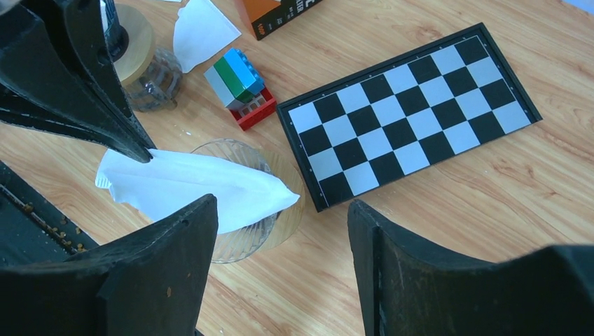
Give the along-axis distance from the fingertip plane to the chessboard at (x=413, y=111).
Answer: 23.4 centimeters
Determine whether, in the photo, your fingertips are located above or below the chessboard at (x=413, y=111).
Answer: below
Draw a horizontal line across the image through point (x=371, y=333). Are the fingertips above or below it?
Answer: above
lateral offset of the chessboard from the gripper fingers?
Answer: 16.6 centimeters to the right
